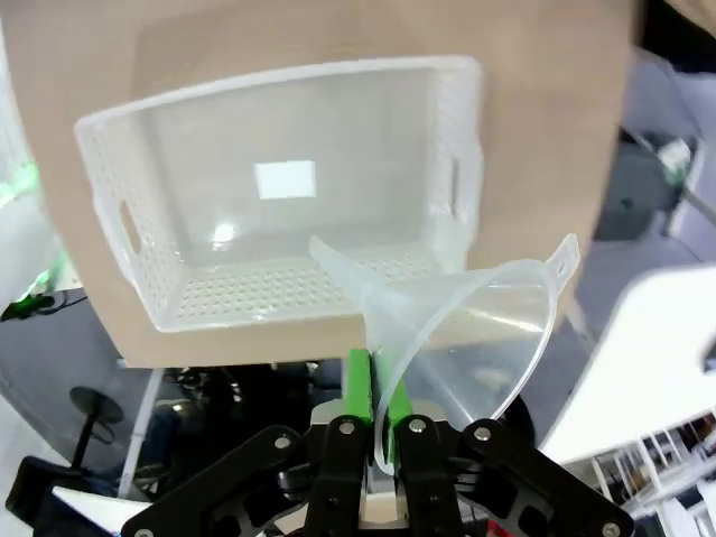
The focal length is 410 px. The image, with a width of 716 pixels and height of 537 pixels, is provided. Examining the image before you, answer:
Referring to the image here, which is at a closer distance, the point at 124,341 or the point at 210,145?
the point at 210,145

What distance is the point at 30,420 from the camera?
194.4 centimetres

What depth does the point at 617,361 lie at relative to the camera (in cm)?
58.5

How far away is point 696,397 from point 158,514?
1.150m

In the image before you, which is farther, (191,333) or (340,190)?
(191,333)

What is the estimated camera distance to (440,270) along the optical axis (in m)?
0.379

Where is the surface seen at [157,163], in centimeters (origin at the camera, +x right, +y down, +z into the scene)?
(-18.4, -9.7, 33.4)

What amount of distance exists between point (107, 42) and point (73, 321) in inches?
69.50

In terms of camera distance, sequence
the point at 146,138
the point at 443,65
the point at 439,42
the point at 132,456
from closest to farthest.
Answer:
the point at 443,65 → the point at 439,42 → the point at 146,138 → the point at 132,456

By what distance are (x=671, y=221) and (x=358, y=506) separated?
193.5 centimetres

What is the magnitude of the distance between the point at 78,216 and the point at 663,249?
204.9 centimetres

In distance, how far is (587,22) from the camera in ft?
0.889

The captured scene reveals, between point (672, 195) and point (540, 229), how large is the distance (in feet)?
4.600

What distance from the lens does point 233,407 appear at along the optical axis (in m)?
1.508

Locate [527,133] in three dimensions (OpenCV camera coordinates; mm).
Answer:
(155, -124, 339)

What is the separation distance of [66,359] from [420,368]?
219.5cm

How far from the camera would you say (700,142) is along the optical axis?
3.879ft

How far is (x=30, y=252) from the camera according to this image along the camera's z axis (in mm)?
454

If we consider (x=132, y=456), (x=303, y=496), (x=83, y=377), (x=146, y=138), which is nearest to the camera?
(x=303, y=496)

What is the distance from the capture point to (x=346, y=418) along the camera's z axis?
0.345 feet

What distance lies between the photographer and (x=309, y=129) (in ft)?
1.081

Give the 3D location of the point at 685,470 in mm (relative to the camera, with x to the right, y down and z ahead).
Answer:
(2401, 1468, 2004)

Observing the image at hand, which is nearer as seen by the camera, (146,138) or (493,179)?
(146,138)
